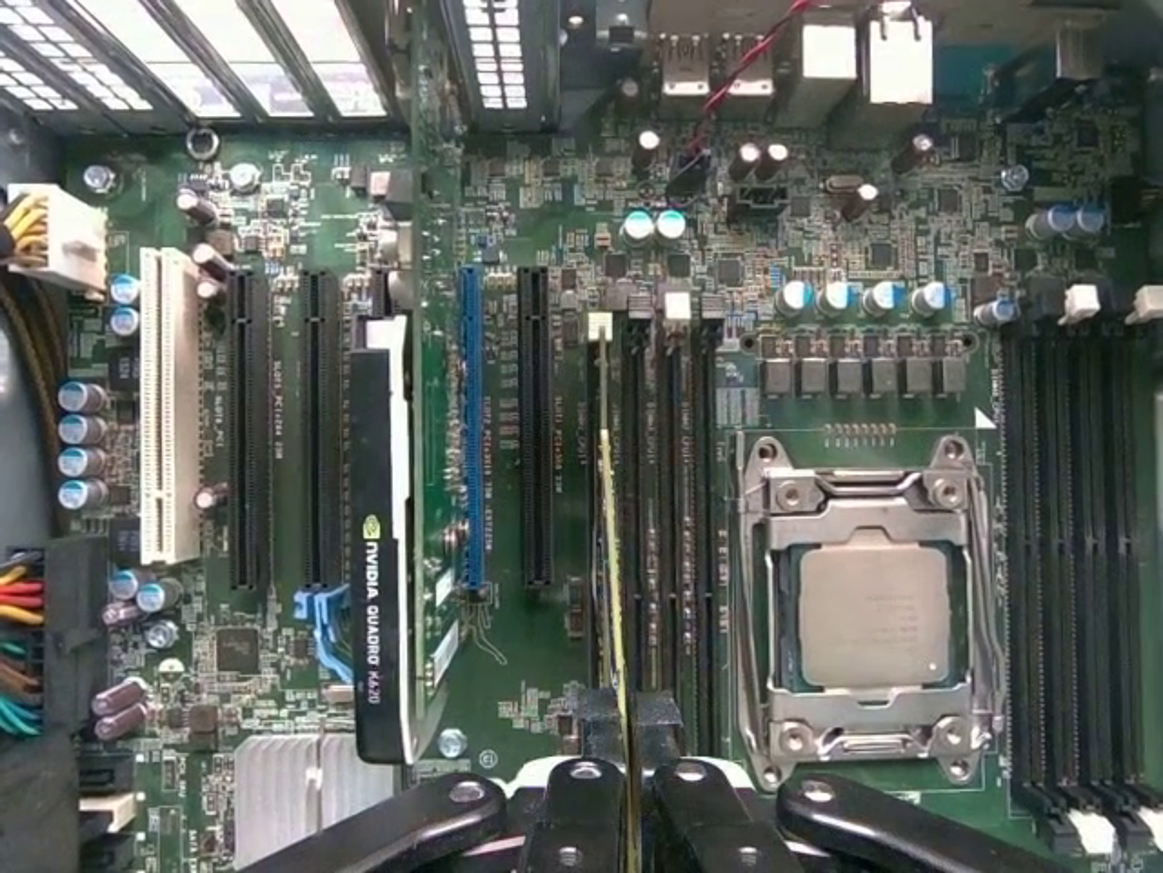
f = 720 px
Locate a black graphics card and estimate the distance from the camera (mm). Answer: column 382, row 544, 140 millimeters
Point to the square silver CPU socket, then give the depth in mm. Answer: column 873, row 612, 205 millimeters
